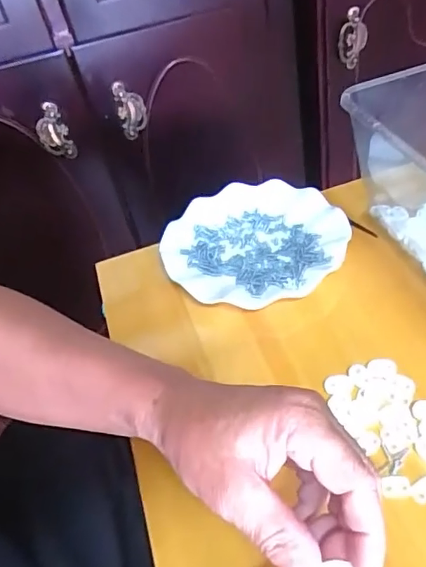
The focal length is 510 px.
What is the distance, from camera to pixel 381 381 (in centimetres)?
39.9

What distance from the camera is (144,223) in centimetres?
98.4

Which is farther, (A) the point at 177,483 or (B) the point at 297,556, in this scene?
(A) the point at 177,483

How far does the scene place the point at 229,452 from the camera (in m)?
0.263

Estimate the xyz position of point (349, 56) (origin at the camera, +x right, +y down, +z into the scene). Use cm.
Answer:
(21.3, -35.3, 75.1)

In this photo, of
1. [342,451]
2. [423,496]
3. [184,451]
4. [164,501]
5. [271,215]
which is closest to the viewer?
[342,451]

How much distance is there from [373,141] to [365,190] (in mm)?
58

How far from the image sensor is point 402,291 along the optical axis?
0.461m

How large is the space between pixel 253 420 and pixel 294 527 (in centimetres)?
5.2

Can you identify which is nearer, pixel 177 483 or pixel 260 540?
pixel 260 540

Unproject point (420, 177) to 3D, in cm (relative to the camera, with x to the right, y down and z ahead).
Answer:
(22.6, -11.5, 53.0)

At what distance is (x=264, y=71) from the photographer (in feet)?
2.466

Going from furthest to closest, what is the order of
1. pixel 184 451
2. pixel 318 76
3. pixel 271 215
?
1. pixel 318 76
2. pixel 271 215
3. pixel 184 451

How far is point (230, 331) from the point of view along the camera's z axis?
49.3 centimetres

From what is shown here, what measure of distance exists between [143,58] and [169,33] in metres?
0.051

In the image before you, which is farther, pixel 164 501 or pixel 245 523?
pixel 164 501

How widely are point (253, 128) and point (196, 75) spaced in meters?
0.127

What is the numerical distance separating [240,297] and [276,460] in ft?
0.731

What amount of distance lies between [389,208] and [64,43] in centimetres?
47.6

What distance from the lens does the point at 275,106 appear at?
2.609ft

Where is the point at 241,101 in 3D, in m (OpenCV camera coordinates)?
(0.046, -0.291, 0.790)

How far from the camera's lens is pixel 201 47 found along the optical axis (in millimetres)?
723

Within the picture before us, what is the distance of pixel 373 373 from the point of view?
405mm
